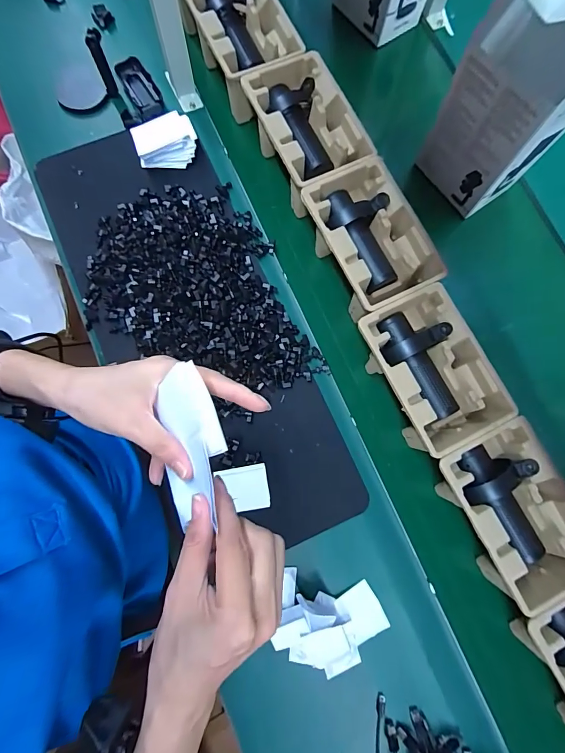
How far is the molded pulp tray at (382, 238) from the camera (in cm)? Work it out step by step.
Edges: (332, 172), (401, 296)
Physical span ≈ 23.4 cm
Span in the image = √((401 - 332)² + (296 - 172)²) = 142 px
Focal length ≈ 380 px
Distance from the camera = focal length · physical span / span in the image = 380 · 23.4 / 142 = 62.6 cm
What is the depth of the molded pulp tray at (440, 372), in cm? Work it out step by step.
Edges: (394, 302), (478, 437)
Physical span ≈ 25.0 cm
Span in the image = √((478 - 394)² + (437 - 302)²) = 159 px
Distance from the camera = focal length · physical span / span in the image = 380 · 25.0 / 159 = 59.7 cm
